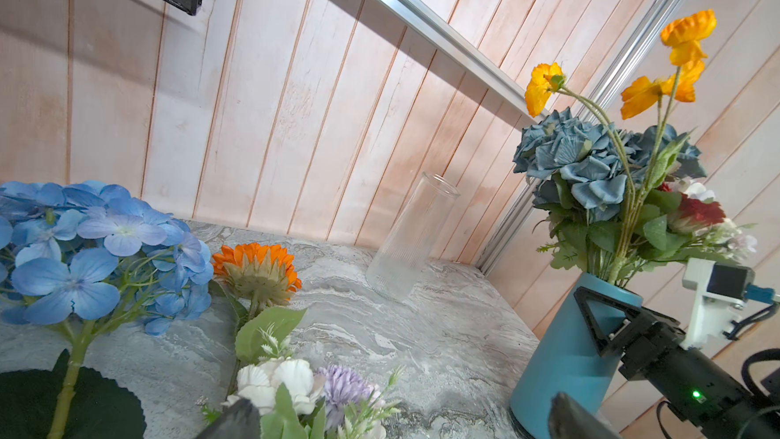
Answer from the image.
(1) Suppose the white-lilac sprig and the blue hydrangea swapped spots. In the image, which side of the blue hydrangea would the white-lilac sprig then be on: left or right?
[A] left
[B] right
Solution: A
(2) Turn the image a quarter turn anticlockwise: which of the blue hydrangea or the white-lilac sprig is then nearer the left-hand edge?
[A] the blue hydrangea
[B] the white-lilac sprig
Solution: A
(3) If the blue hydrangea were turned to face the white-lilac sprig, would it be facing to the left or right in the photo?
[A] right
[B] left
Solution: A
